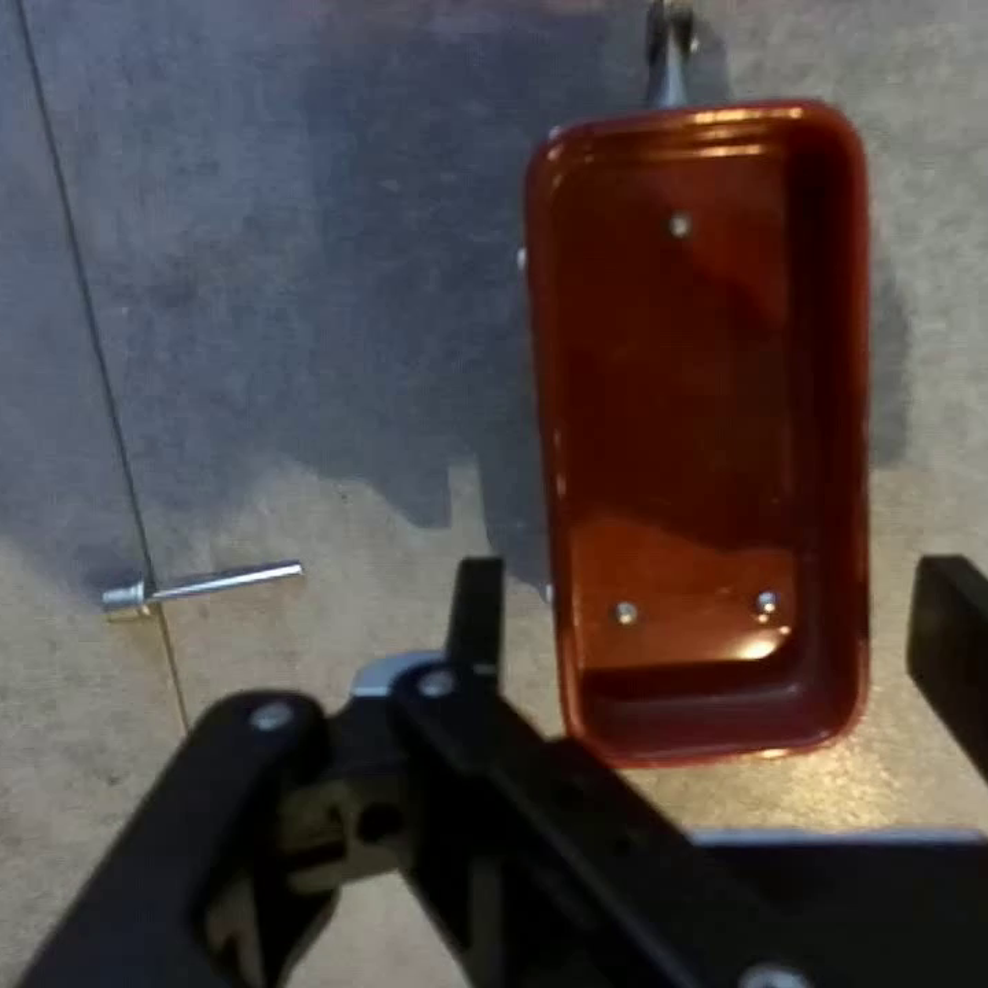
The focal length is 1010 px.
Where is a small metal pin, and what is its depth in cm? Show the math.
Pixel: (129, 601)
Edge pixels: (102, 609), (262, 565)
Apparent size = √((262 - 102)² + (609 - 565)²) = 166 px
Actual size ≈ 3.1 cm
Depth = focal length × actual size / apparent size = 1010 × 3.1 / 166 = 18.9 cm
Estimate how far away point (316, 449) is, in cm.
19.4
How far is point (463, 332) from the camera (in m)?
0.190
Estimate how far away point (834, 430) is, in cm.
15.4
